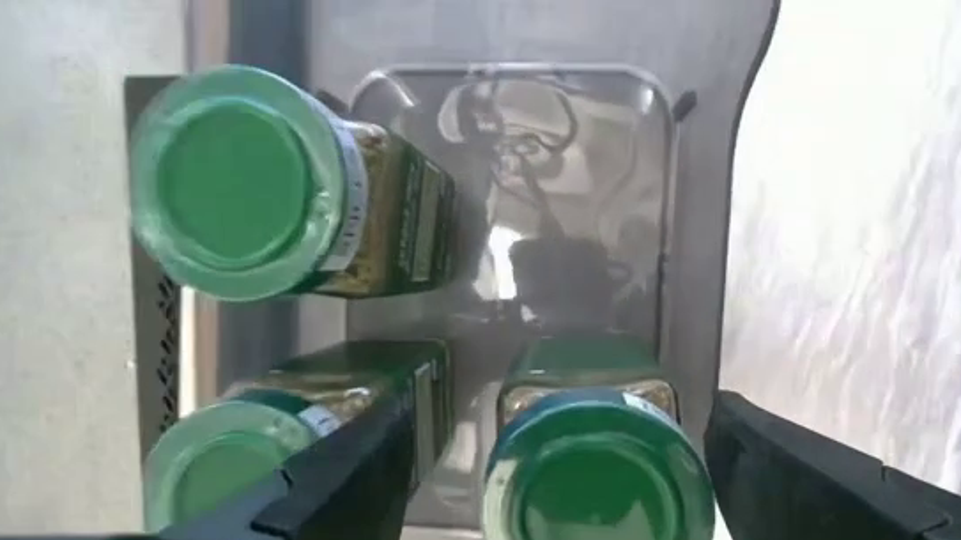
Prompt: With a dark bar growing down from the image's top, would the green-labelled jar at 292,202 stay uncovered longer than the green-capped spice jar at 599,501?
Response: No

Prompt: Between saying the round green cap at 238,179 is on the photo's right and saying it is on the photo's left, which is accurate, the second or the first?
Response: The second

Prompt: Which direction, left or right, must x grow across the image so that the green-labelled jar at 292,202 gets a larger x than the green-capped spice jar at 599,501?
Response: Left

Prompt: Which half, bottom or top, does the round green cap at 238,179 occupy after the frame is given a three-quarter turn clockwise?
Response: Bottom

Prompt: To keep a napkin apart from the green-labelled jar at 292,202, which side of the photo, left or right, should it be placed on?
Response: Right

